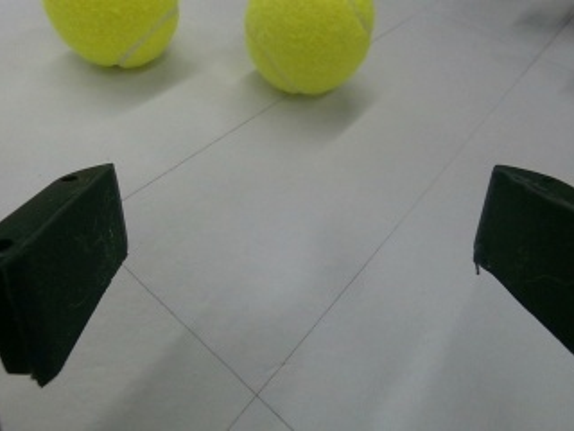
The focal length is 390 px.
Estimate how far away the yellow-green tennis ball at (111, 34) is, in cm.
18.6
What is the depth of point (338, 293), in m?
0.140
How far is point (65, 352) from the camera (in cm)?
7.0
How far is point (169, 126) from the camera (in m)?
0.187
